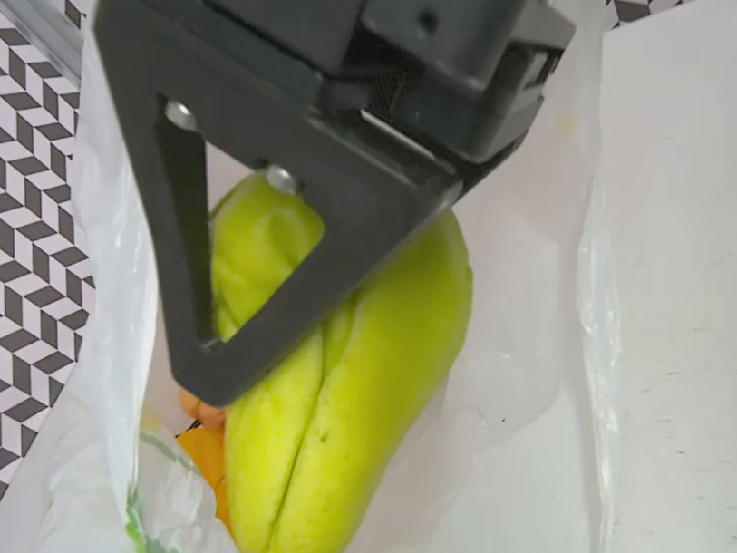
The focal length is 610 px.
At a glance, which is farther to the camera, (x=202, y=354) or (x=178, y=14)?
(x=202, y=354)

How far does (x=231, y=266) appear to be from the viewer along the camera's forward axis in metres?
0.133

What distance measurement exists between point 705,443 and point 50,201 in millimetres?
619

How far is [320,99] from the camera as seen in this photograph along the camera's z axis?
9.9cm

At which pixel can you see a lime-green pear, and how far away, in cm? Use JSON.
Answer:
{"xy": [355, 424], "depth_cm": 13.4}

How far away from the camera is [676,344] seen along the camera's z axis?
0.946ft

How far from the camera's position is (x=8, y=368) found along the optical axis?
0.578 metres

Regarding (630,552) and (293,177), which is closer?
(293,177)

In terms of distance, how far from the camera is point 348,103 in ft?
0.337

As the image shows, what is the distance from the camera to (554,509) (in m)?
0.274

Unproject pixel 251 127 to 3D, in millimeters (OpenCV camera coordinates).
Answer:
(-19, -23, 104)

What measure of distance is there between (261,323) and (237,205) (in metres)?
0.026

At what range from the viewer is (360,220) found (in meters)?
0.104

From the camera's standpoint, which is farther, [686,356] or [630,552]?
[686,356]

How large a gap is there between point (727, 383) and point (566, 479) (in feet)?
0.265

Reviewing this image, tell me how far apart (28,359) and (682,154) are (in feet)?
1.912

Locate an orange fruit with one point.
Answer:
(204, 451)

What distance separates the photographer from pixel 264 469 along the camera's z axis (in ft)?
0.444

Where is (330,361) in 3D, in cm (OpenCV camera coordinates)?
(-0.8, 1.7, 13.1)
